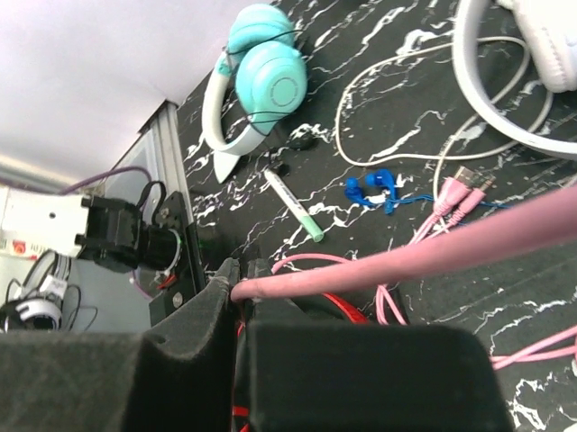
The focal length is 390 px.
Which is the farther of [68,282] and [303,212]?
[68,282]

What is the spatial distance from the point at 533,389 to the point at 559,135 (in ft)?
0.59

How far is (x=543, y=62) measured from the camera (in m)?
0.27

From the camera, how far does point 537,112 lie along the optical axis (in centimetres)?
31.2

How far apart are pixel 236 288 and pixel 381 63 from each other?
14.84 inches

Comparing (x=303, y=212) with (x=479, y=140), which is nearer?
(x=479, y=140)

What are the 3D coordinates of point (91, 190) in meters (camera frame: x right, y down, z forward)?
(-0.424, -0.055, 0.815)

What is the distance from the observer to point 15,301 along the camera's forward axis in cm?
74.0

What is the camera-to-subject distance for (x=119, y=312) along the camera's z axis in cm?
63.1

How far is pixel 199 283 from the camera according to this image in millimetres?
516

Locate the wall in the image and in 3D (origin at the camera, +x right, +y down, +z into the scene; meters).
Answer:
[18, 72], at (-0.428, -0.228, 0.590)

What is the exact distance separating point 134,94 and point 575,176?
25.52 inches

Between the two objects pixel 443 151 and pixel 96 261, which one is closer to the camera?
pixel 443 151

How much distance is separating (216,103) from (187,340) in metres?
0.55

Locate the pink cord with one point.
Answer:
(469,238)

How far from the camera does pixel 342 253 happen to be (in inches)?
15.30

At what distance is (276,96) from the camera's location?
44.3cm

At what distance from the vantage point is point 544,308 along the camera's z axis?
0.27m

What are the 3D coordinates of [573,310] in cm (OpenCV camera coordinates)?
(18.6, 6.2, 26.4)
